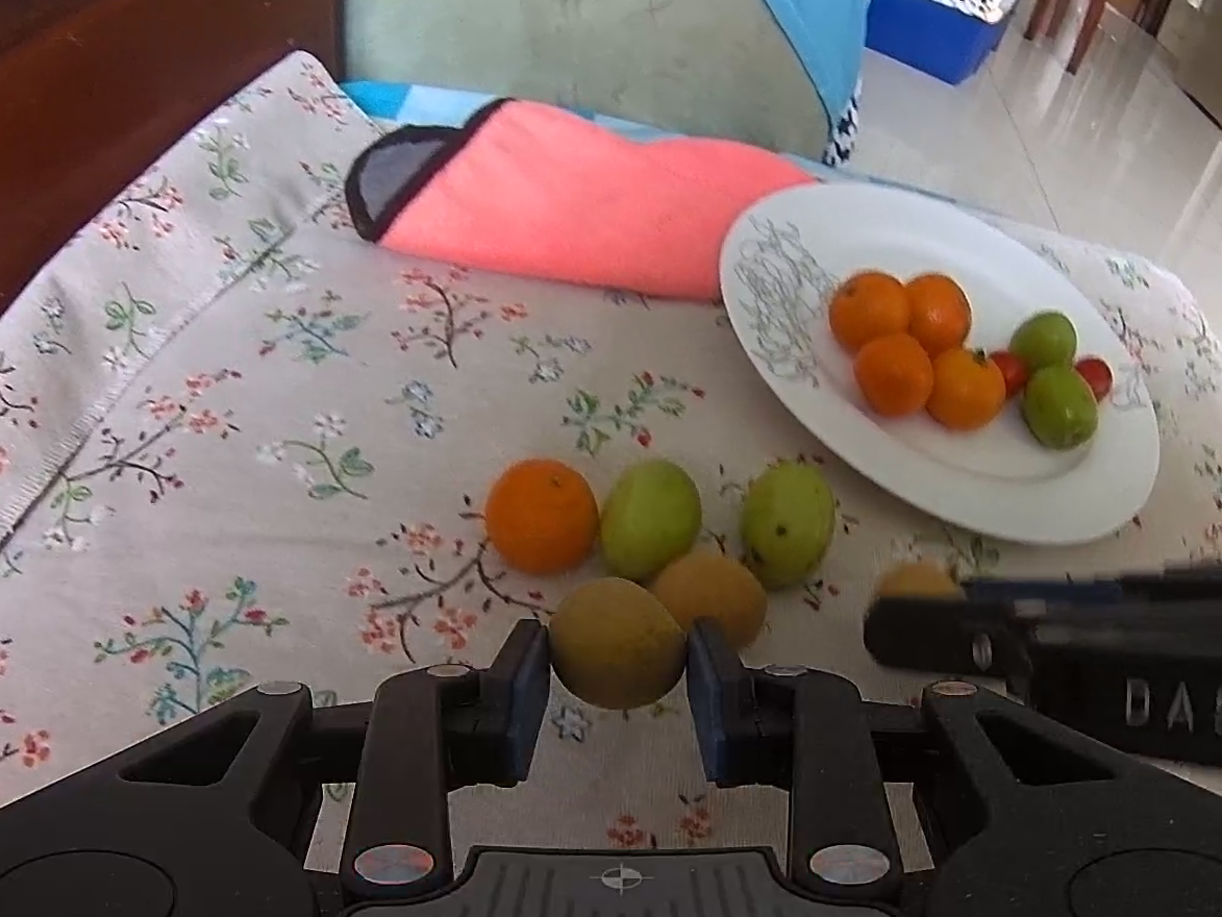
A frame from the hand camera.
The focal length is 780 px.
Query: In a left-to-right mirrored copy of this picture, which half holds the white plate seen at column 990, row 479: left or right?
Options: left | right
Result: left
Query: If you wanted to hide one of these under the other, which would go underneath, the brown-green fruit seen at column 614, row 640 or the pink towel seen at column 527, row 189?
Options: the brown-green fruit | the pink towel
Result: the brown-green fruit
